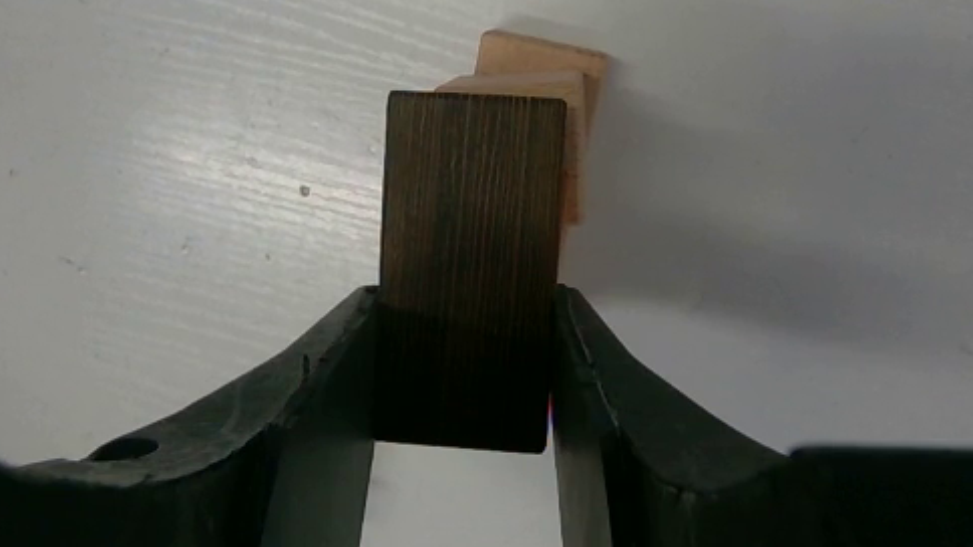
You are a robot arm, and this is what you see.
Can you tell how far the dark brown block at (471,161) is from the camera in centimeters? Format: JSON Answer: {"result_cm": 13.0}
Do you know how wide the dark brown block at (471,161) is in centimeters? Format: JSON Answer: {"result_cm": 2.9}
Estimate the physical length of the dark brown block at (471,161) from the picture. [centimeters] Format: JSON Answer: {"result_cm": 5.9}
